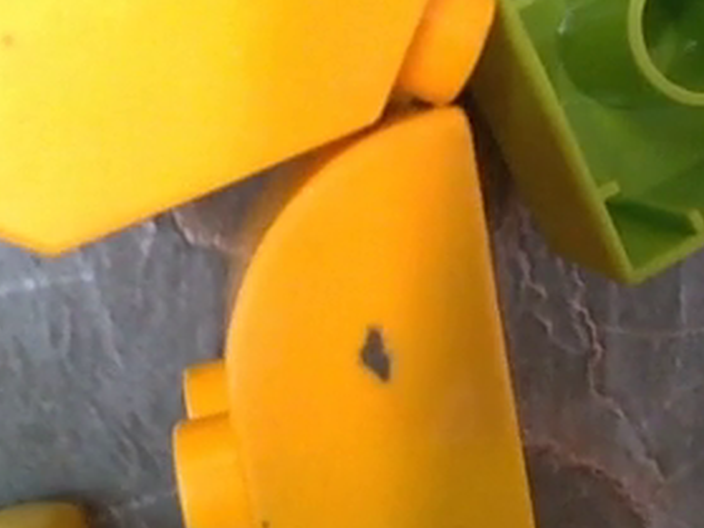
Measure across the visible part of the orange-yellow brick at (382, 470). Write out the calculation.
Actual size ~ 2.4 cm
Edges: (184, 503), (520, 448)
Size in pixels = sqrt((520 - 184)**2 + (503 - 448)**2) = 340 px
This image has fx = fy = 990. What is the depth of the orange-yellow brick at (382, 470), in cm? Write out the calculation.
Distance from the camera = focal length * actual size / size in pixels = 990 * 2.4 / 340 = 7.0 cm
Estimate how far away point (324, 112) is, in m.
0.064
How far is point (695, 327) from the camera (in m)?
0.104
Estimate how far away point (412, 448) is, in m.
0.067
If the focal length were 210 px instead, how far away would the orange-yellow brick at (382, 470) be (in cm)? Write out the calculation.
Distance from the camera = focal length * actual size / size in pixels = 210 * 2.4 / 340 = 1.5 cm
